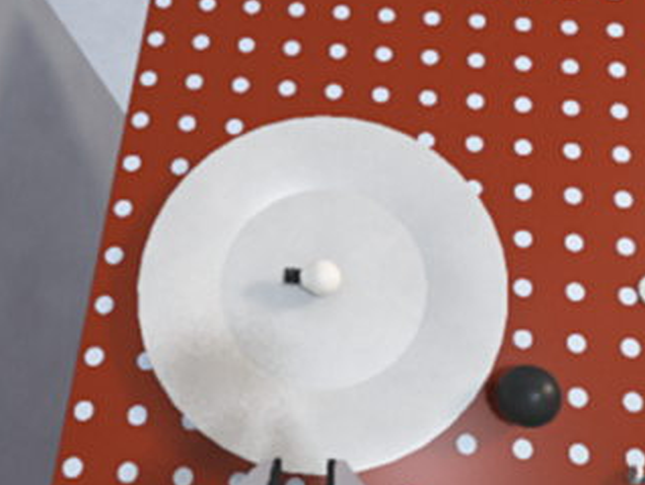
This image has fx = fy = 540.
measured depth of the bulb located at [315, 276]:
35.1 centimetres.
the plate located at [341, 345] compared to the ball located at [528, 396], nearer:
The ball.
farther of pixel [566, 394] and pixel [53, 333]:
Pixel [53, 333].
pixel [544, 51] depth value:
43.5 centimetres.
sensor-to-pixel [536, 159] distance:
40.4 centimetres.
pixel [27, 427] z-depth:
61.9 centimetres.
viewer distance to pixel [637, 285]:
36.9 centimetres.
pixel [380, 315] depth (from camera):
36.4 centimetres.
